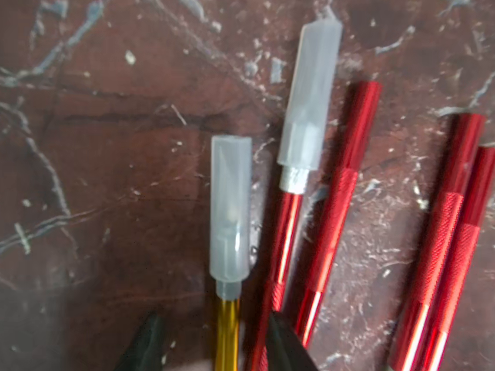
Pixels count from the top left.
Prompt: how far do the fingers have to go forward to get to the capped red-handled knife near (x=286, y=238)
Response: about 1.1 centimetres

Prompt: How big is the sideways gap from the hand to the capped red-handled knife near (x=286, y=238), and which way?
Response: 2.4 centimetres to the right

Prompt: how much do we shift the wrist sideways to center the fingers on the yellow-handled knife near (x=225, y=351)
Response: 0.5 centimetres to the right

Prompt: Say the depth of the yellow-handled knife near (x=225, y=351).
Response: about 9.7 centimetres

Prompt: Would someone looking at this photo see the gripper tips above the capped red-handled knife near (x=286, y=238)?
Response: no

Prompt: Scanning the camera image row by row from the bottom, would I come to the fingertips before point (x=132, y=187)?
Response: yes

